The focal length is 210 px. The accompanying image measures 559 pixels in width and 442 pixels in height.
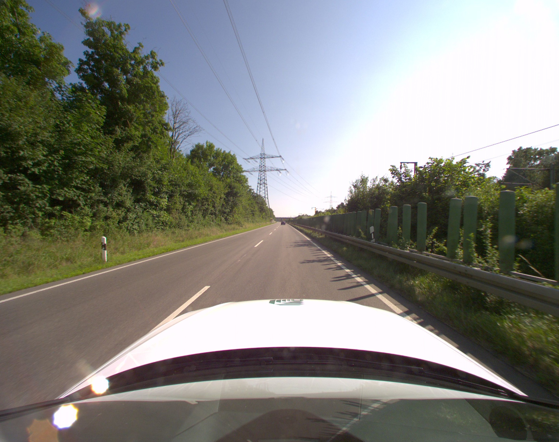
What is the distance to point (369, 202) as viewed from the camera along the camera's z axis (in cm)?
1394

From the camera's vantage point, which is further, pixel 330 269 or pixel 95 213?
pixel 95 213

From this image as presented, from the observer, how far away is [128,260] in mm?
8327

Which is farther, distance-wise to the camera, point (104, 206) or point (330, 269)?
point (104, 206)

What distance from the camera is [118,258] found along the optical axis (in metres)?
8.53

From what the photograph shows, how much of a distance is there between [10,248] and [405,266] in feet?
42.4

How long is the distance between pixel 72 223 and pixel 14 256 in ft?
10.3

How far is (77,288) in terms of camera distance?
4.97 metres

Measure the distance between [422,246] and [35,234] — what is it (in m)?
13.7

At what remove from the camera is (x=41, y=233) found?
347 inches

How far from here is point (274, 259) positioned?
8394mm

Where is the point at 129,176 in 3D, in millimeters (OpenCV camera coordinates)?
(-9770, -2708, 13294)

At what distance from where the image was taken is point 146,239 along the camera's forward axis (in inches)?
537

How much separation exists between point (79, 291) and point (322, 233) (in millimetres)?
14718

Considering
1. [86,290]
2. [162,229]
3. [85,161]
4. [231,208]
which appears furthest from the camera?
[231,208]

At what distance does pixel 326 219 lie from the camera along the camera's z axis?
17.2m

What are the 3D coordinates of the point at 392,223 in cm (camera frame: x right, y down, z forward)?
(343, 12, 658)

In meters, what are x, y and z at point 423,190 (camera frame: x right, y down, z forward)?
(5.67, -1.16, 8.47)

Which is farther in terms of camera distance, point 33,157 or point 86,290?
point 33,157

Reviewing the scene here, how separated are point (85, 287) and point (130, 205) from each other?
10.3 metres

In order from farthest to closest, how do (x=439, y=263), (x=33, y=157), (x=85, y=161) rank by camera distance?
(x=85, y=161), (x=33, y=157), (x=439, y=263)

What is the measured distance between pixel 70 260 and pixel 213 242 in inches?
324

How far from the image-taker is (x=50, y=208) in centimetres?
934
